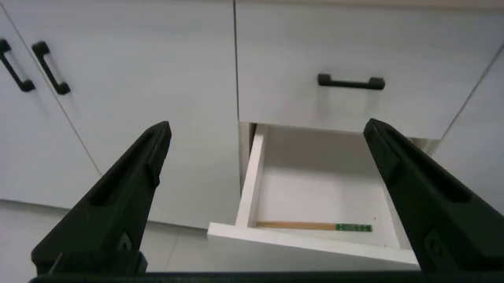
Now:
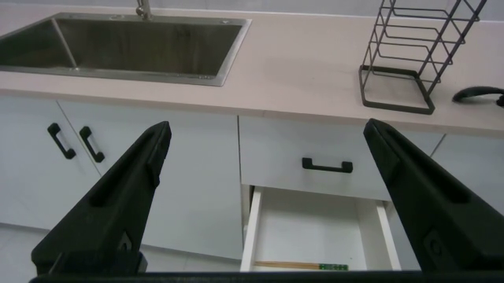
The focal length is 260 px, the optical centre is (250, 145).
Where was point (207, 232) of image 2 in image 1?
[199, 196]
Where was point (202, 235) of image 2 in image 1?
[194, 201]
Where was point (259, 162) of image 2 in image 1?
[262, 83]
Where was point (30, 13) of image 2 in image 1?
out of view
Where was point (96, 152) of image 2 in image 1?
[59, 82]
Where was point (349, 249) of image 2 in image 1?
[371, 209]
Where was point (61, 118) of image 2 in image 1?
[9, 30]
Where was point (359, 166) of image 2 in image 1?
[392, 82]
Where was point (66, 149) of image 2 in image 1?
[22, 80]
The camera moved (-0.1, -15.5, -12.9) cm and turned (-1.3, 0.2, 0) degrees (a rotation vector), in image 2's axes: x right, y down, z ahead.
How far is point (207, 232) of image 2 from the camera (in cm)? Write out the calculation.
In image 1: (199, 196)
Lens distortion: small
Without the rotation = (199, 196) rotated by (1.3, -0.2, 0) degrees = (198, 190)
Disparity in y = 190 - 232 = -42 px
Pixels from centre = 190 - 145 = 45 px
Depth = (focal length * move down - pixels from centre * move ahead) / disparity = (260 * (-15.5) - 45 * (-12.9)) / (-42) = (-4030 - (-580.5)) / (-42) = -3449.5 / (-42) = 82.1 cm
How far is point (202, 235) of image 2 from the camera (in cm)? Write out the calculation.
In image 1: (194, 201)
Lens distortion: small
Without the rotation = (194, 201) rotated by (1.3, -0.2, 0) degrees = (193, 195)
Disparity in y = 195 - 235 = -40 px
Pixels from centre = 195 - 145 = 50 px
Depth = (focal length * move down - pixels from centre * move ahead) / disparity = (260 * (-15.5) - 50 * (-12.9)) / (-40) = (-4030 - (-645)) / (-40) = -3385 / (-40) = 84.6 cm
